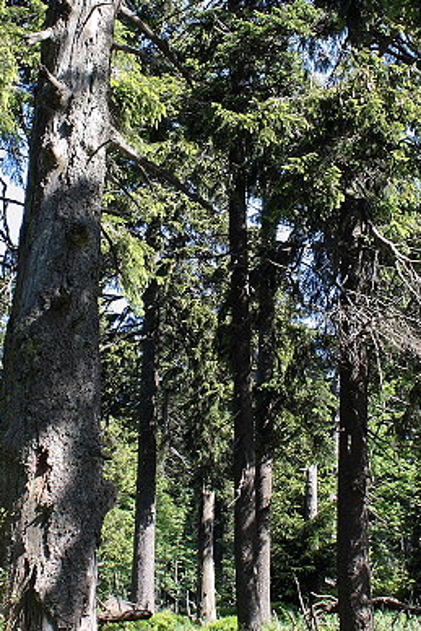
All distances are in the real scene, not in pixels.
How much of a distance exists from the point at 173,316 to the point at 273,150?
7.67 metres

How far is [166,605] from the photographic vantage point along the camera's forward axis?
4533cm

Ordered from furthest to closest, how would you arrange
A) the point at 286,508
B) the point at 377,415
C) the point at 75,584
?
1. the point at 286,508
2. the point at 377,415
3. the point at 75,584

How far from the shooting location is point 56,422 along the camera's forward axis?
5.12m

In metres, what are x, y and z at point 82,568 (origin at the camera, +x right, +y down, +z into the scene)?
(-0.68, 1.31, 5.05)

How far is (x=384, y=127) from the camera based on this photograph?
11.6m

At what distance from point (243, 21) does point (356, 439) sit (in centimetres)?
611

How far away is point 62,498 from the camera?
198 inches

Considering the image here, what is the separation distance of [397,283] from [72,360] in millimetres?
8352

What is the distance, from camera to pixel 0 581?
4887mm

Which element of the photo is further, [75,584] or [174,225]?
[174,225]

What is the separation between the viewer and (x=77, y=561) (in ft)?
16.5

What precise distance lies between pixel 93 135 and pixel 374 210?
732 cm

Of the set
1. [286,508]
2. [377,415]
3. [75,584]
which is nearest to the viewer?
[75,584]

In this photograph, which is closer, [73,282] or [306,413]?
[73,282]

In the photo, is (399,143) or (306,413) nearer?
(399,143)

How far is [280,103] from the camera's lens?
497 inches

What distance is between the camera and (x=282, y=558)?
2784 cm

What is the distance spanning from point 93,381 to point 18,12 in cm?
753

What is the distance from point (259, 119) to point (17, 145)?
10.7 ft

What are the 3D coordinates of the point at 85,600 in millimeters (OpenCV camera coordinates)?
(-659, 1483, 5070)

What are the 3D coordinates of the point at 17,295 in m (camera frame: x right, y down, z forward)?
(-1.13, -0.12, 5.44)

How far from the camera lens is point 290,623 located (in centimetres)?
1944
